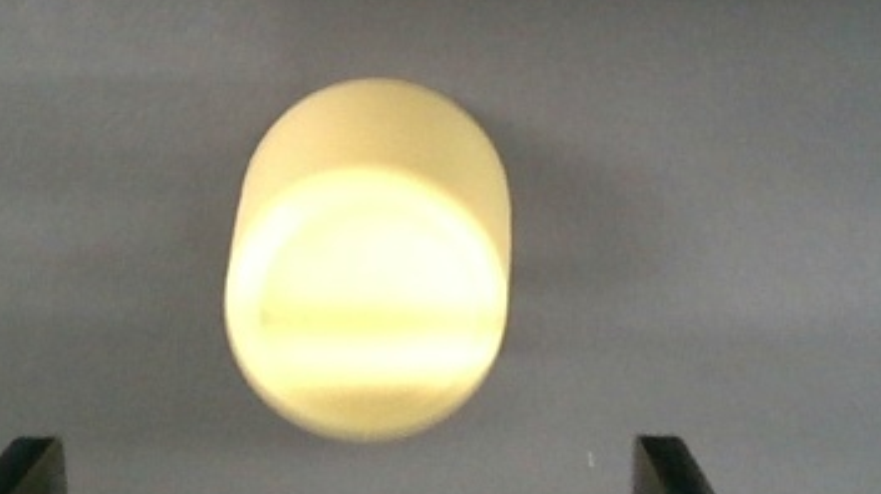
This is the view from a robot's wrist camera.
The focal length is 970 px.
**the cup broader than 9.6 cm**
no

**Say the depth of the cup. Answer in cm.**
18.6 cm

